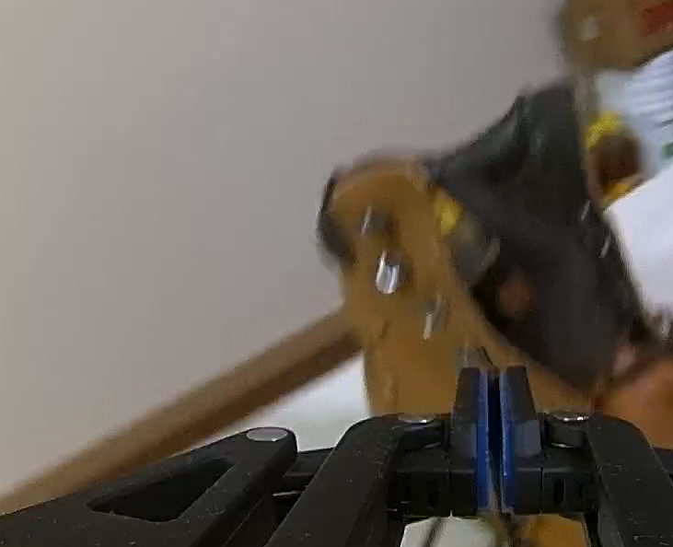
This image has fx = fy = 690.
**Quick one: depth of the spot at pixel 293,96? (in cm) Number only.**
174.0

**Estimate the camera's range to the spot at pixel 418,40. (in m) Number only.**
1.883

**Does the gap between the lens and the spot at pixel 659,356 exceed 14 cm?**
Yes.

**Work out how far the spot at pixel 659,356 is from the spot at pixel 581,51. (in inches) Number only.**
82.1

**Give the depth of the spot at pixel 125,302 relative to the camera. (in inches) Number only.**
64.8

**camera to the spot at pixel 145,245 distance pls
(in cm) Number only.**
163.7

